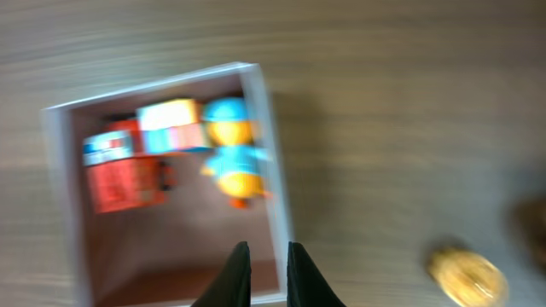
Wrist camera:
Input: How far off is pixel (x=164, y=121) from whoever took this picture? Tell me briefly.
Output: Pixel (x=164, y=121) is at a depth of 272 mm.
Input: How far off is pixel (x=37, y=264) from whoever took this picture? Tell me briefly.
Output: Pixel (x=37, y=264) is at a depth of 346 mm.
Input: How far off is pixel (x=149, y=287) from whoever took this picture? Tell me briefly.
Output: Pixel (x=149, y=287) is at a depth of 282 mm.
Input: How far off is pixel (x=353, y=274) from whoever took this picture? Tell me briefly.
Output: Pixel (x=353, y=274) is at a depth of 298 mm.
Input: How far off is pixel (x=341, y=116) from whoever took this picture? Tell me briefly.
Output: Pixel (x=341, y=116) is at a depth of 302 mm.
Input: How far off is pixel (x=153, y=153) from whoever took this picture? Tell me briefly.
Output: Pixel (x=153, y=153) is at a depth of 278 mm.
